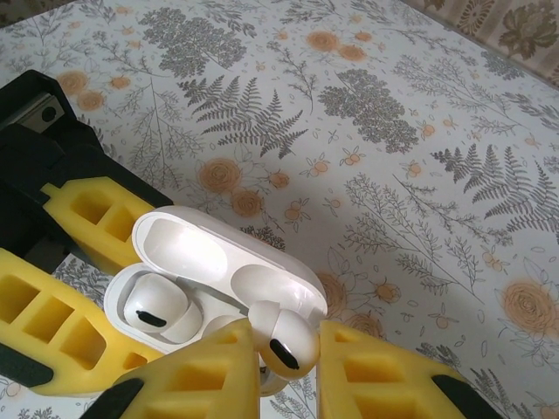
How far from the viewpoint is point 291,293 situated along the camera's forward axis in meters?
0.096

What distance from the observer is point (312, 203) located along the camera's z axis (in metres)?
0.318

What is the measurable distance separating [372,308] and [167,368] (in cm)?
23.2

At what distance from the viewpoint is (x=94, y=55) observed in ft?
1.330

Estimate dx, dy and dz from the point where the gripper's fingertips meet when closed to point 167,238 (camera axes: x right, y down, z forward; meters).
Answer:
(-0.034, -0.027, 0.006)

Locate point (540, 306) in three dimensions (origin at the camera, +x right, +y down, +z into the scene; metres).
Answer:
(0.214, 0.081, 0.279)

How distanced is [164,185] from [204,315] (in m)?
0.243

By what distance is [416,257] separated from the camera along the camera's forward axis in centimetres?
29.6

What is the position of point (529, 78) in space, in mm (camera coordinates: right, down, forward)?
(307, -161, 418)

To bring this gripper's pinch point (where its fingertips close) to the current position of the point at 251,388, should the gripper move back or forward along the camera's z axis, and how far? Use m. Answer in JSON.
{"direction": "back", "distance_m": 0.028}

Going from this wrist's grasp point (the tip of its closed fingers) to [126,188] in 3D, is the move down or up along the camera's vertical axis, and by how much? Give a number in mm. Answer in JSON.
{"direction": "up", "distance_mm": 42}

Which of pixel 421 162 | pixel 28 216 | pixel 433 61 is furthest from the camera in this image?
pixel 433 61

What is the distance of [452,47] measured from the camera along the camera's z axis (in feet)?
1.447

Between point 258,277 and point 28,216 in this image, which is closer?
point 258,277

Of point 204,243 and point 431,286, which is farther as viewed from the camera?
point 431,286

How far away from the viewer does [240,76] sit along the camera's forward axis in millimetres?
397

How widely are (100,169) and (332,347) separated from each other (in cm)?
9.2

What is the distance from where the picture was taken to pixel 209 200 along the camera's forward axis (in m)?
0.315

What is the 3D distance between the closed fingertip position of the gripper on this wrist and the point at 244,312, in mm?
15

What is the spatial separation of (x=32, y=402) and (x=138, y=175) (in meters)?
0.193

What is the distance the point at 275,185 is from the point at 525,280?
0.768 feet

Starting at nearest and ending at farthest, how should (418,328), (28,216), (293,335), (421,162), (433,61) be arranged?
(293,335) → (28,216) → (418,328) → (421,162) → (433,61)

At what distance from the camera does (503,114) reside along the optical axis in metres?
0.385

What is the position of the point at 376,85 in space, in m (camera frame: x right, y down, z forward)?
(0.112, -0.146, 0.400)

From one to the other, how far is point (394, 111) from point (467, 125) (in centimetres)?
8.2

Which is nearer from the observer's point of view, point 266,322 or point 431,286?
point 266,322

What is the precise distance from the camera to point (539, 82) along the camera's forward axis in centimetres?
41.5
